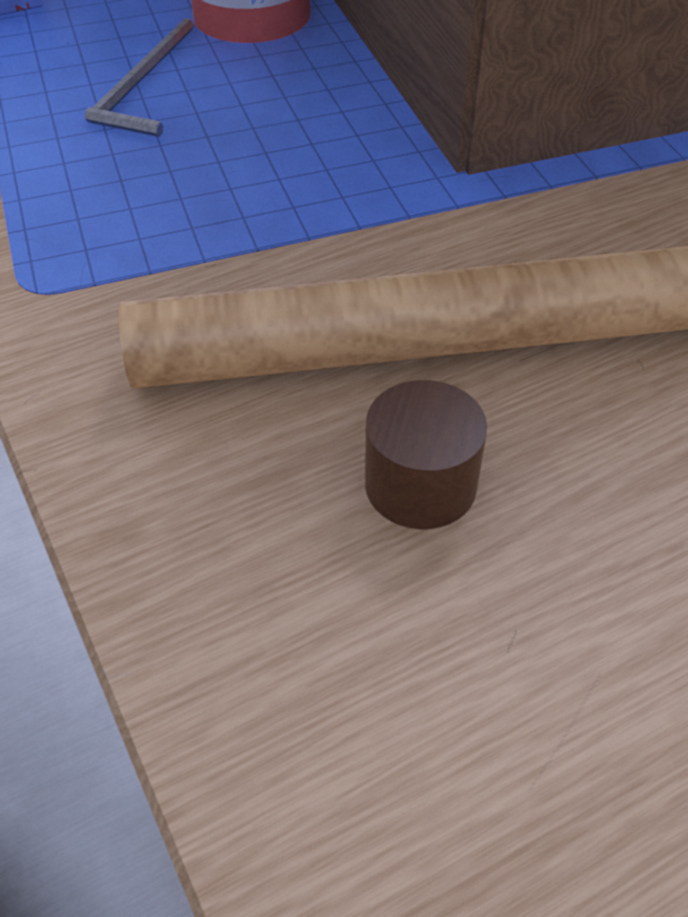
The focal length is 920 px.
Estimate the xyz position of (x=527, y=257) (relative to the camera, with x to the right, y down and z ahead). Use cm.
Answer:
(6.2, -6.8, 31.0)

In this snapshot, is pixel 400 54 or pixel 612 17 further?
pixel 400 54

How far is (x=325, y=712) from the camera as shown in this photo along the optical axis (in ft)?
0.678

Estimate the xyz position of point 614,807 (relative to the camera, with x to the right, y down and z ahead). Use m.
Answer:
(0.057, 0.073, 0.193)

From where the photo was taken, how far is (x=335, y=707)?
0.207 meters

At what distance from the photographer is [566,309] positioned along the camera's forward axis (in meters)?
0.263

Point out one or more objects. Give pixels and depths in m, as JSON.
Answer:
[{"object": "hex key", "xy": [130, 81], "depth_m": 0.377}]

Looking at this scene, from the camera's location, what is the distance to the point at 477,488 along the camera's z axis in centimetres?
24.2

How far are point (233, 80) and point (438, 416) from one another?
225 millimetres

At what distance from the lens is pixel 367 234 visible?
0.318 m

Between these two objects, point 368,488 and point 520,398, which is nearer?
point 368,488

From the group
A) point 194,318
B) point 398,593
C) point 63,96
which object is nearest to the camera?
point 398,593

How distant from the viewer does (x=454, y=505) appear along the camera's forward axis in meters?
0.234

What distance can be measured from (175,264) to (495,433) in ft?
0.409

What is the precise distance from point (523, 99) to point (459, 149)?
2.8cm

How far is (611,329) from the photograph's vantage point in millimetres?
270

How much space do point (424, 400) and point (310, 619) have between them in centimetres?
6.2

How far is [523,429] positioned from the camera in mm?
260
